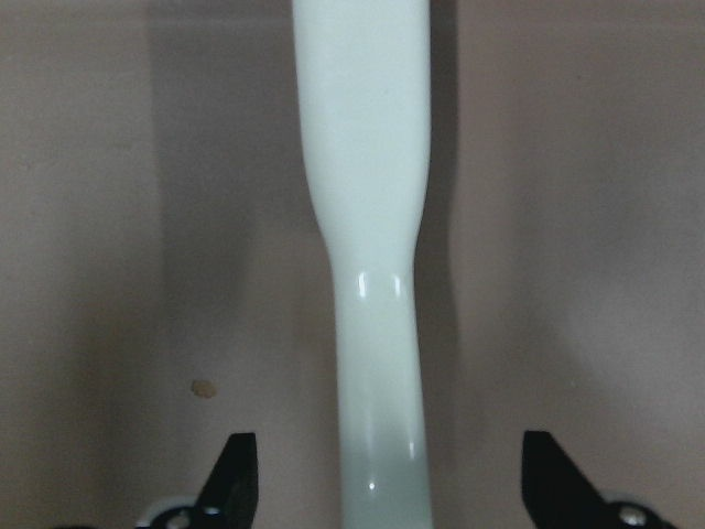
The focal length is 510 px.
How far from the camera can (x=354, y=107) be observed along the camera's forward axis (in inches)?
5.60

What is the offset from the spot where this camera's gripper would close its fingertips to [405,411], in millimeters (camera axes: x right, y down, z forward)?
(2, -16, -15)

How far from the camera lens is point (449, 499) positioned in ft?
0.71

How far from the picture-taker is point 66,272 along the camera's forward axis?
0.660 feet

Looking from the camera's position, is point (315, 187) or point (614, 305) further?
point (614, 305)

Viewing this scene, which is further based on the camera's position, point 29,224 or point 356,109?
point 29,224

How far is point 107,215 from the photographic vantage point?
20.0 centimetres

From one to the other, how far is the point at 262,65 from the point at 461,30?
0.08 m

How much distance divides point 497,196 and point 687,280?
8.9 centimetres

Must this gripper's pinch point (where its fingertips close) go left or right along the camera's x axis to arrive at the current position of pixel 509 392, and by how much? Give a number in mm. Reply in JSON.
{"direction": "right", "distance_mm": 52}

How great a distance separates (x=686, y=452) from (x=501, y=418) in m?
0.08

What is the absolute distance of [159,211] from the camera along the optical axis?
0.657ft

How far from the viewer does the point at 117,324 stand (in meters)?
0.20

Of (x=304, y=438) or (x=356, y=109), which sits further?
(x=304, y=438)

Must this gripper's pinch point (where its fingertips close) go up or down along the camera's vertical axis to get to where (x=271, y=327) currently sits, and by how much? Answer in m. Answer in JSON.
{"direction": "up", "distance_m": 0.033}

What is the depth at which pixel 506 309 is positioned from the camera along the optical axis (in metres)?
0.21

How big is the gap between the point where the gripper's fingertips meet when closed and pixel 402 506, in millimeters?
18

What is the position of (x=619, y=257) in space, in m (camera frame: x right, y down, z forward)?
(0.109, -0.004, 0.210)

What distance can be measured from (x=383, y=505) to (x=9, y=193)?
0.18 metres

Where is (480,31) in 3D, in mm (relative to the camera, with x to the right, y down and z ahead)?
(49, -92, 199)

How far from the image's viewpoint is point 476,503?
21.8 centimetres

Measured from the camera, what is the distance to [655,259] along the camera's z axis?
21.1 centimetres

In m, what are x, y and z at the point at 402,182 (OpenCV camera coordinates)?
(0.013, -0.024, 0.145)

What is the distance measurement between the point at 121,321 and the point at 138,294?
1.3 cm
